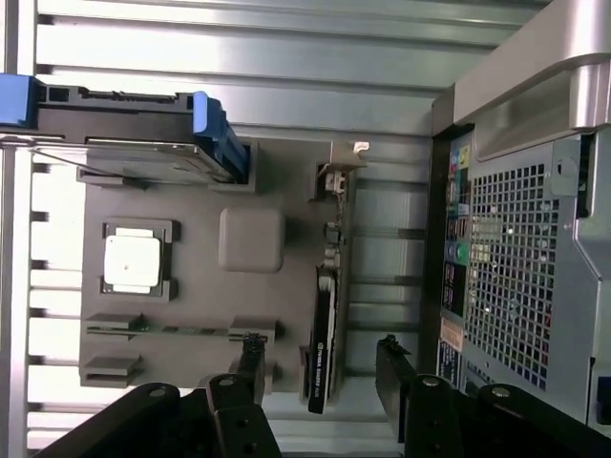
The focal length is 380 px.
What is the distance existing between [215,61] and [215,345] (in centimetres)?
23.4

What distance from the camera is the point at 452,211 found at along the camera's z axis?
289 mm

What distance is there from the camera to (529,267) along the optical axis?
198 millimetres

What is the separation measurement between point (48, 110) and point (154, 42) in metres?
0.187

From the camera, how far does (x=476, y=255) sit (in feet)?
0.825

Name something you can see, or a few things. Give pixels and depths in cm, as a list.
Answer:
- gpu (325, 305): 23.6 cm

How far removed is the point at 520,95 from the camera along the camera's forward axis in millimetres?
227

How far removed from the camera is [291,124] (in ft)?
1.019

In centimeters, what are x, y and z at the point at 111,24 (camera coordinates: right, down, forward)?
(-15.9, -17.2, 30.6)

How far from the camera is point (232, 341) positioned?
285mm

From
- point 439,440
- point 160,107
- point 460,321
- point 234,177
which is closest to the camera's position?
point 439,440

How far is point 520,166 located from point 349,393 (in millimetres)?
223

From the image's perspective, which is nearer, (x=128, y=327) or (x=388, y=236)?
(x=128, y=327)

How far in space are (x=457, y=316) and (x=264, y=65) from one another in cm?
24.8

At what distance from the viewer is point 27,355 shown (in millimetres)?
309

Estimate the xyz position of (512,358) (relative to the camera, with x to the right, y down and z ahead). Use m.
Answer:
(0.115, 0.069, 0.206)

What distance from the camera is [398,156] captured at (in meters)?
0.314

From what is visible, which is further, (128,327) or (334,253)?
(128,327)
